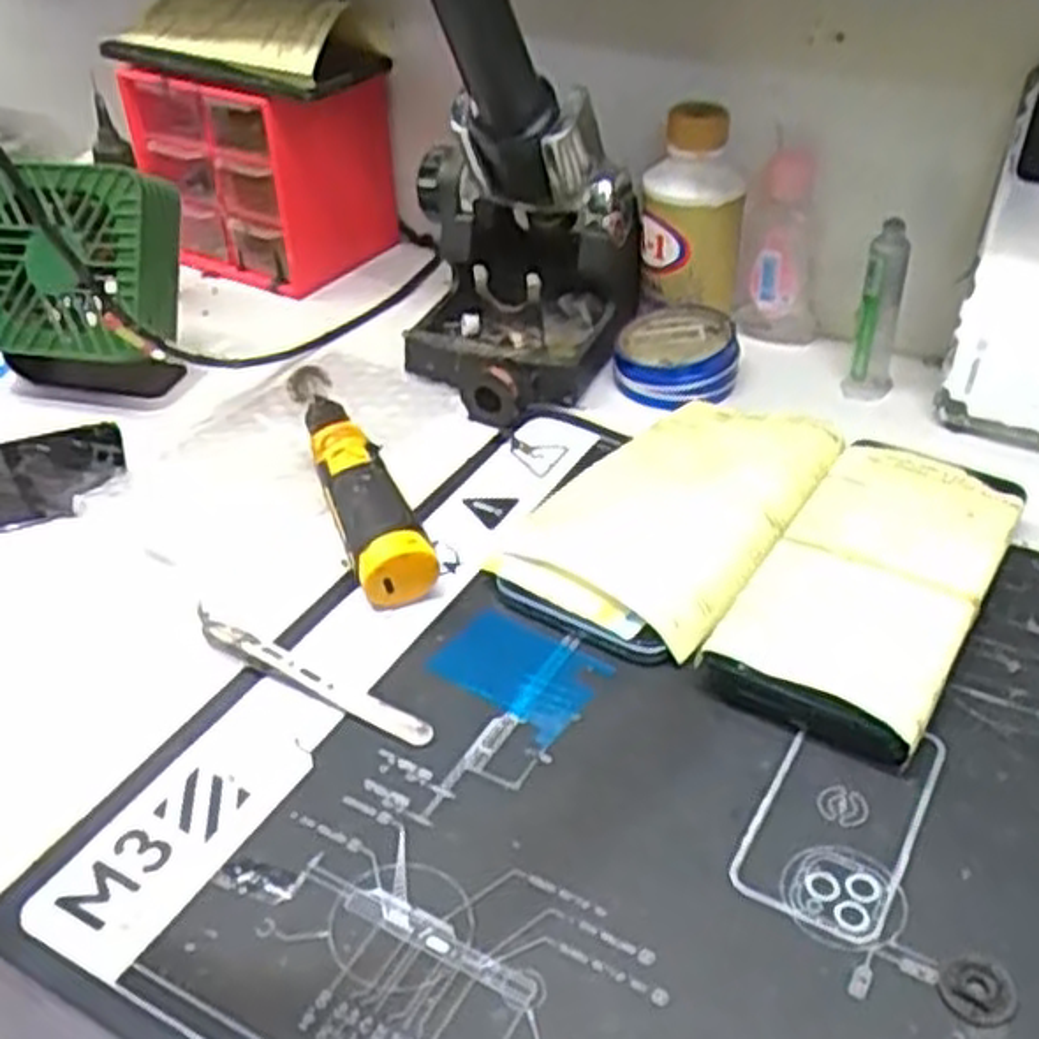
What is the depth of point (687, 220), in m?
0.552
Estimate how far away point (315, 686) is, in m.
0.403
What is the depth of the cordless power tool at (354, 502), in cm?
49.6
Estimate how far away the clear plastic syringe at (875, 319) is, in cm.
54.3
